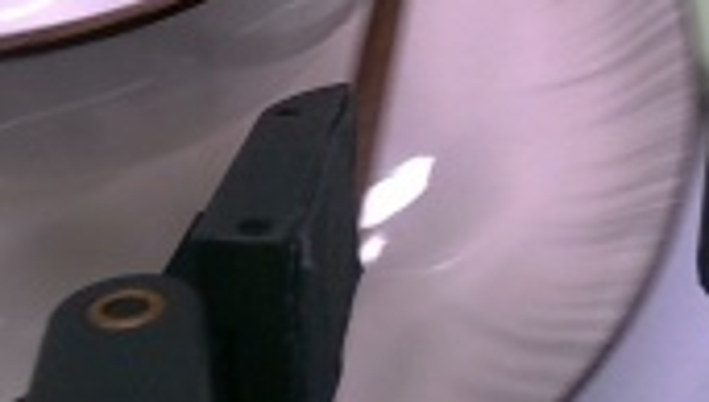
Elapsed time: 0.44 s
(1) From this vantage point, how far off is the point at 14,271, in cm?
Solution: approx. 15.8 centimetres
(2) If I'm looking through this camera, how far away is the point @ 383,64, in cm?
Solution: approx. 17.4 centimetres
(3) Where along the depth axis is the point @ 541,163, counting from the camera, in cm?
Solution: approx. 15.8 centimetres
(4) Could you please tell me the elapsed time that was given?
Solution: 0.44 s
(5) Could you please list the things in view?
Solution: In view are a dark gripper part, a thin brown strip, a pale round-edged surface like a dish, and part of another pale object with a brown rim.
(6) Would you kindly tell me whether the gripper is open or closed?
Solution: It can't be told for certain from this view.
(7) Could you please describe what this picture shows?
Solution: A close-up, blurry view shows a dark gripper part in front of a pale, shiny, round-edged surface that looks like a dish, with a thin brown strip behind the gripper.
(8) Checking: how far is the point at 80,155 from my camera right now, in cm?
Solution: approx. 11.7 centimetres
